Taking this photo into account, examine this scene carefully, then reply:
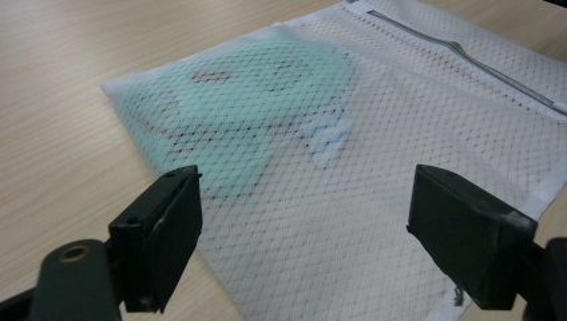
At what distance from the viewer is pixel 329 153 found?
0.21 meters

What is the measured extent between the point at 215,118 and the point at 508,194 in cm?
21.5

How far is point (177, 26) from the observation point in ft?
1.03

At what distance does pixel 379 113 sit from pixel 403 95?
35mm

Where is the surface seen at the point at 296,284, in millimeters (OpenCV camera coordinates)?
(7, 69, 161)

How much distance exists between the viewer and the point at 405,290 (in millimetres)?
162

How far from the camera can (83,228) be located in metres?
0.17

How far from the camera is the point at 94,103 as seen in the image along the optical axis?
0.24 m

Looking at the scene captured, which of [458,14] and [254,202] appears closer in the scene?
[254,202]

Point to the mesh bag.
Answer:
[375,201]

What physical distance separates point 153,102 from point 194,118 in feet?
0.12

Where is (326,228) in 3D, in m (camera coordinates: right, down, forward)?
(0.027, 0.042, 0.182)

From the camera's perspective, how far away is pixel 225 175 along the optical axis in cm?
19.3

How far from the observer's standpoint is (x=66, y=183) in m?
0.19

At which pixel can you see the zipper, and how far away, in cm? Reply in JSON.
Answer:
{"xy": [467, 56], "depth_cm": 30.2}

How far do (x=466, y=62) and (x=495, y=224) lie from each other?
0.968 feet

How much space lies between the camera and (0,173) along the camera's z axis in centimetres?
19.2

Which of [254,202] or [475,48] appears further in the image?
[475,48]

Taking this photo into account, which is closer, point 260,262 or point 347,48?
point 260,262
